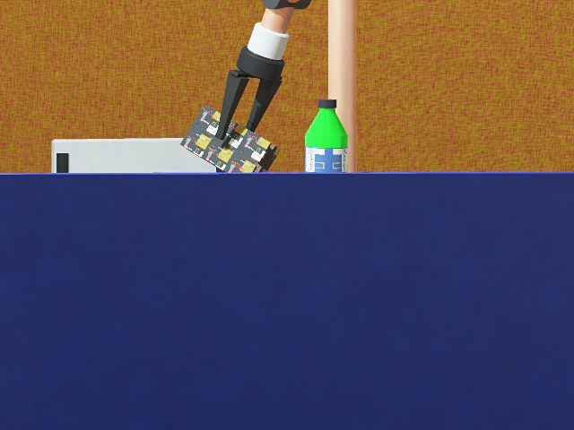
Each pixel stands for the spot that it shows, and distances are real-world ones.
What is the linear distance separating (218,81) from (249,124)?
3.522m

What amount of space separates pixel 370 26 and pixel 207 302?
4.586m

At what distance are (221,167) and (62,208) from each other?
1268 millimetres

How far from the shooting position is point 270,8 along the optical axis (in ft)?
12.950

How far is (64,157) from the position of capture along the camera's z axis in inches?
199.68

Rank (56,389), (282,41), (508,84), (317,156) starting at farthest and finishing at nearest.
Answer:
(508,84) → (282,41) → (317,156) → (56,389)

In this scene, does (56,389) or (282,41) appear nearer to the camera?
(56,389)

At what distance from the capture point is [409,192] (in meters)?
2.845

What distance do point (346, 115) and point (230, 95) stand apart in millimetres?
307

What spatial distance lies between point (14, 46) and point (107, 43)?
366mm

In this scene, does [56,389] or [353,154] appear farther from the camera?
[353,154]

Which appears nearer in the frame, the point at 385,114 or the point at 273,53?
the point at 273,53

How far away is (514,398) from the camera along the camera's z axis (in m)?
2.903

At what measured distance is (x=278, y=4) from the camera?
3.928 meters

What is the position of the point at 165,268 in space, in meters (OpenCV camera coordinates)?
(-0.150, 0.066, 2.792)

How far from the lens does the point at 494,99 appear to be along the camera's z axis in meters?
7.173

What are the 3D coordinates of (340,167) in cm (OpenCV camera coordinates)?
(8.5, -7.7, 361.8)

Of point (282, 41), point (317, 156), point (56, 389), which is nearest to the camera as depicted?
point (56, 389)

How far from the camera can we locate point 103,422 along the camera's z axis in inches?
110.13

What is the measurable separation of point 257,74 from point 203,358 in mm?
1226

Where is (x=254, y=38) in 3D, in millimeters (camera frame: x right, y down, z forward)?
(-58, -311, 3968)

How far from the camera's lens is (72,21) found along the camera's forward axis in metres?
7.770

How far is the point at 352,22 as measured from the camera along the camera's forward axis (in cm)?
373.1
